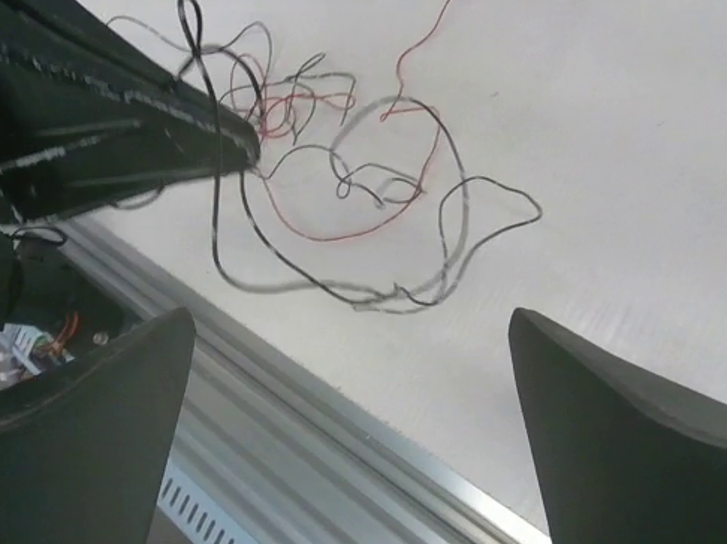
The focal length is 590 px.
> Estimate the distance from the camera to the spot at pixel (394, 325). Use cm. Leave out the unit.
42.3
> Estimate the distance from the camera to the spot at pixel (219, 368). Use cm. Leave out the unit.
48.3
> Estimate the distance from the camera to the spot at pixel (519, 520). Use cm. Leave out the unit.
36.5
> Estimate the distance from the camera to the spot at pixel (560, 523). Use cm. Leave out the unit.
11.5
